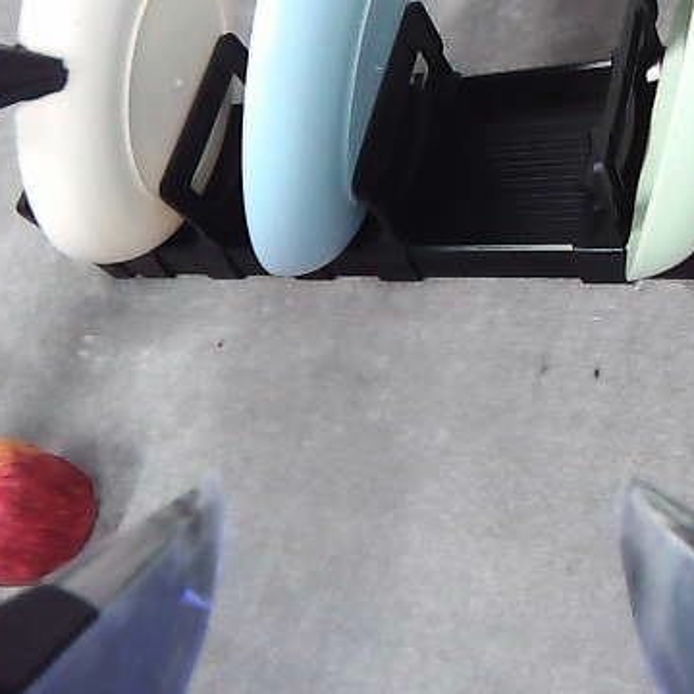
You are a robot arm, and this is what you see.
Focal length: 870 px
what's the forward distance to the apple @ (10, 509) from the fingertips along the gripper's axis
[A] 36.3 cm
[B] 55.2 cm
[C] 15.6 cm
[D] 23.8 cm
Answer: D
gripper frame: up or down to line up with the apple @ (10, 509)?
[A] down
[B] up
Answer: A
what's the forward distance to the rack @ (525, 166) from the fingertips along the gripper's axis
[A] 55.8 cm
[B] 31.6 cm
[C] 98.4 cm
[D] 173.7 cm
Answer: B
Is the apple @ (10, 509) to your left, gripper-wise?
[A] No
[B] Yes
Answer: B
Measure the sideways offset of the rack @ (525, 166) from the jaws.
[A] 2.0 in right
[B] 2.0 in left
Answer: A
